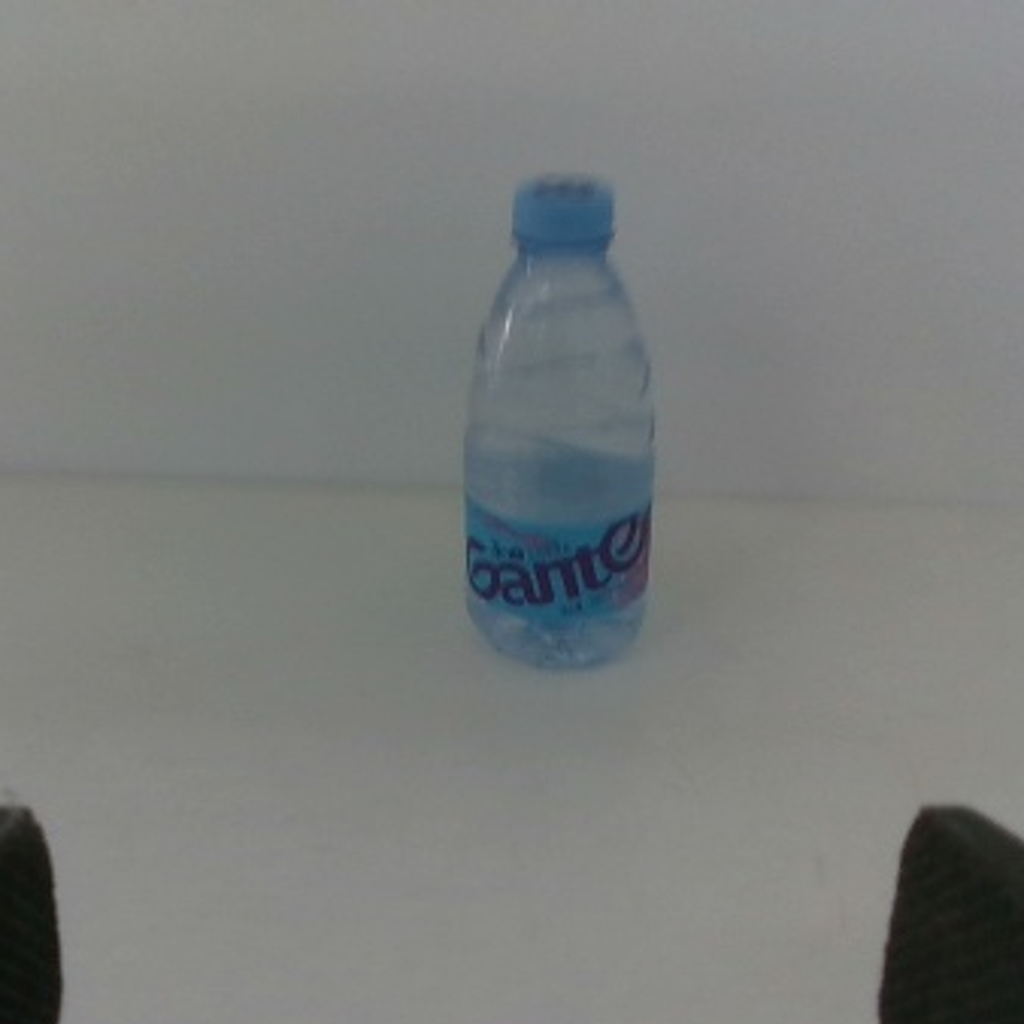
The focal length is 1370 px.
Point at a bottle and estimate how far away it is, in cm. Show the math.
Position in the image: (558, 395)
Opposite edges: (558, 177), (558, 668)
Apparent size = 668 - 177 = 491 px
Physical size: about 16.4 cm
Depth = focal length * physical size / apparent size = 1370 * 16.4 / 491 = 45.8 cm
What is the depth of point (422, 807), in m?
0.418
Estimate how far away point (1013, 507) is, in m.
0.578
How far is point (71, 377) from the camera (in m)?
0.613
